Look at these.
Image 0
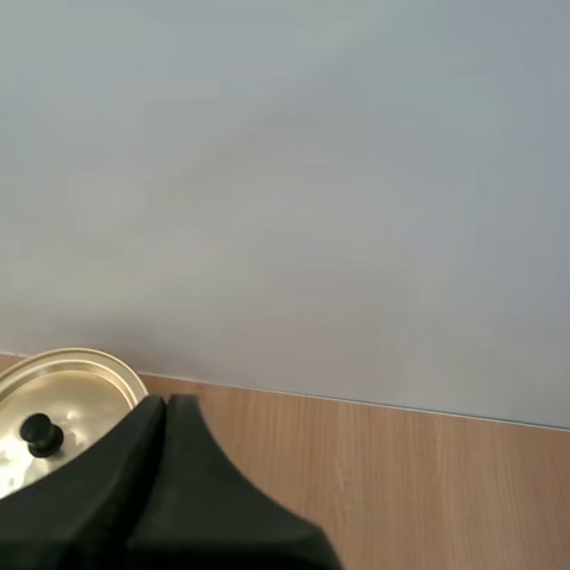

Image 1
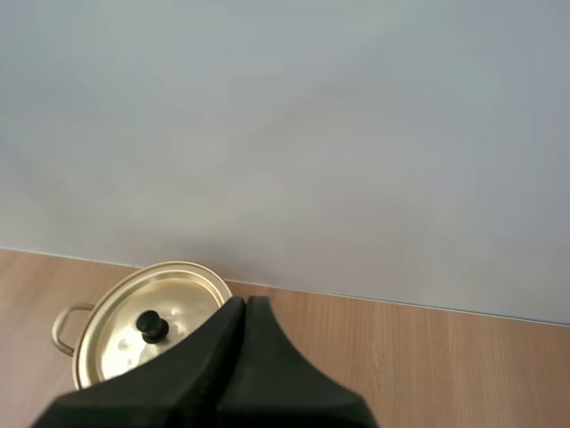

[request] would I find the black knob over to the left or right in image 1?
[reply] left
